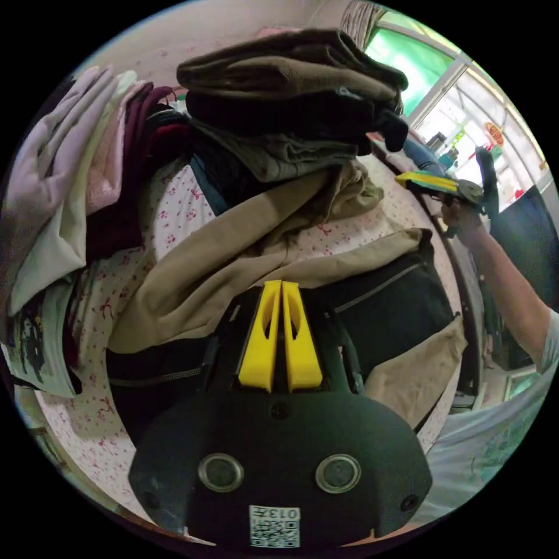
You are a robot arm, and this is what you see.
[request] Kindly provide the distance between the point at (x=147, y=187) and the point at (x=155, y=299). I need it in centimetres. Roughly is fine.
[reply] about 27 centimetres
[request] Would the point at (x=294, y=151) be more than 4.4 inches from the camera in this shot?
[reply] yep
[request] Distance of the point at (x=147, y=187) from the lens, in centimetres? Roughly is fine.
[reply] about 23 centimetres
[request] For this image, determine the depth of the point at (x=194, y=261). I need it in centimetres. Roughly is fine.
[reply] about 18 centimetres
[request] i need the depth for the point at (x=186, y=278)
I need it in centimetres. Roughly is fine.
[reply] about 17 centimetres
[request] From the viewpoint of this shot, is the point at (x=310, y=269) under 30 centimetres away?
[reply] yep
